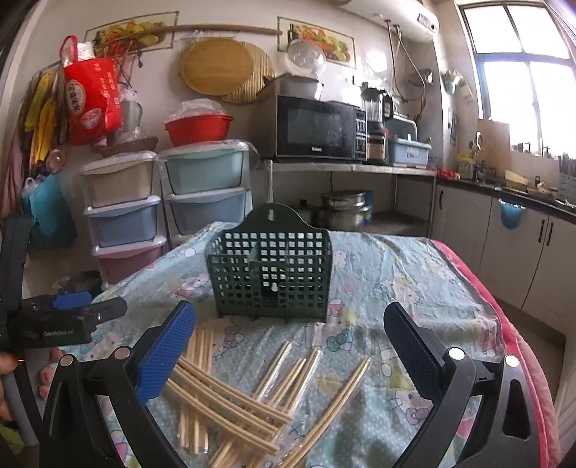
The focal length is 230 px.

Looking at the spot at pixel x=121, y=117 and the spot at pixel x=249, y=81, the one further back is the spot at pixel x=249, y=81.
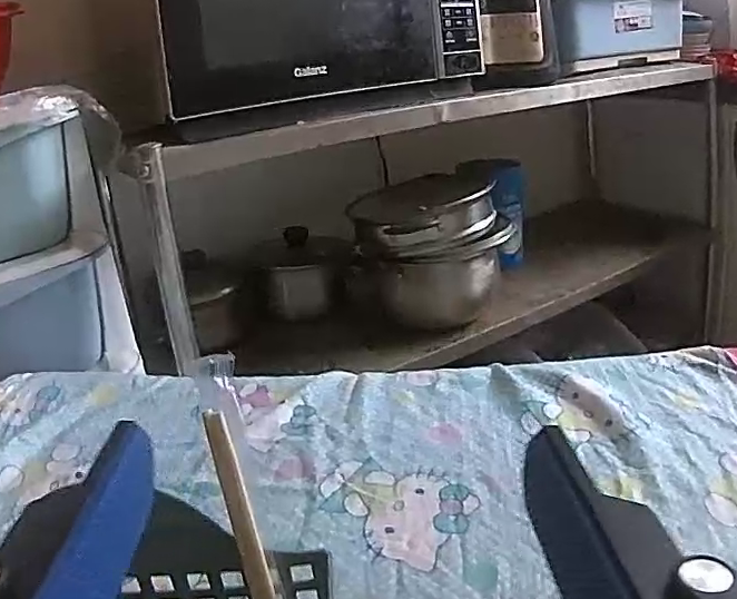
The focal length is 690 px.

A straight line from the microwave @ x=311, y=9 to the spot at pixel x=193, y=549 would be 69.8cm long.
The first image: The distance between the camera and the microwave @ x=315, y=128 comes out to 89.8cm.
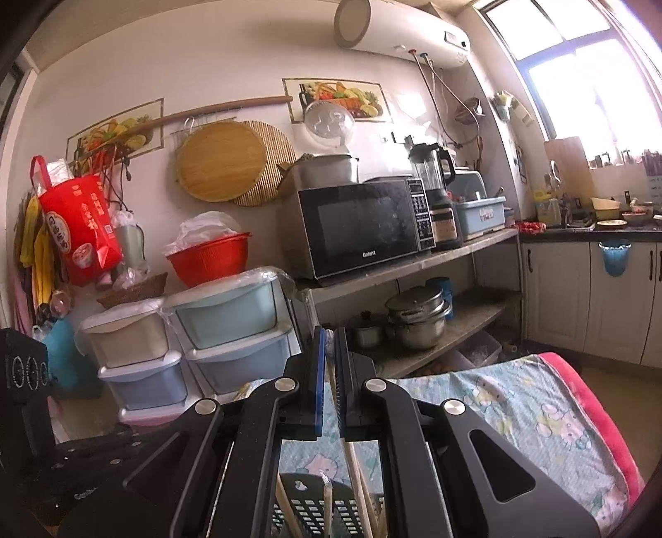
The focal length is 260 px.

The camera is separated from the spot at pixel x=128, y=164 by 76.7cm.
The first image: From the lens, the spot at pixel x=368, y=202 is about 122.4cm away.
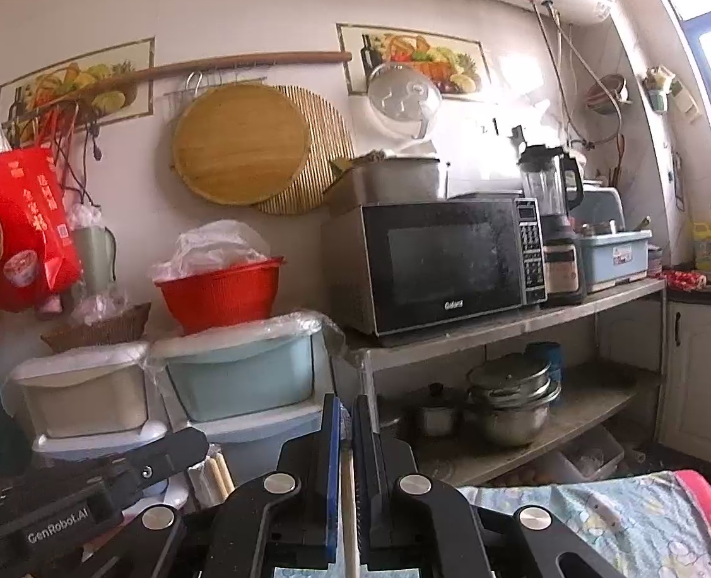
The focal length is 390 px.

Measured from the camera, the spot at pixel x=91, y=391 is 62.0cm away.
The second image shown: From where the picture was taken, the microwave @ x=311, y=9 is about 78.3cm away.
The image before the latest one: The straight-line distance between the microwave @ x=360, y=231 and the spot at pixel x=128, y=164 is 101.5cm.
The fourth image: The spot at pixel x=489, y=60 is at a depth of 127.3cm.
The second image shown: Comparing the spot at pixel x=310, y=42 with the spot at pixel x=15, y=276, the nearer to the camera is the spot at pixel x=15, y=276.
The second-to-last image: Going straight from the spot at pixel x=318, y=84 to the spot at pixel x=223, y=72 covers 49.6cm.
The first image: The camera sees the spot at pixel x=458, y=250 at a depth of 122.7cm.
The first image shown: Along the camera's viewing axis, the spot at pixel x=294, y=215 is 36.2cm out.
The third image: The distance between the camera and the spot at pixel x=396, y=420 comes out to 6.1cm.
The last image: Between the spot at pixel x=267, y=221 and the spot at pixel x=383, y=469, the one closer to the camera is the spot at pixel x=383, y=469.
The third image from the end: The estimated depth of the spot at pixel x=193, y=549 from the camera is 25.4cm.
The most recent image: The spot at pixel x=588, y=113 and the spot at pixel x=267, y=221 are 147.3cm apart.
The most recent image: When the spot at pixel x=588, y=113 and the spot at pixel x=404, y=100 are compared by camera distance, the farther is the spot at pixel x=588, y=113.
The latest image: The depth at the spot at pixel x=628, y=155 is 133.7cm.
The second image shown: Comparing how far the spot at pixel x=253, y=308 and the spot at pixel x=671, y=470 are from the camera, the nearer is the spot at pixel x=671, y=470.
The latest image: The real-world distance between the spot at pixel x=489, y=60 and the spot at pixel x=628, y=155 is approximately 74.4cm.
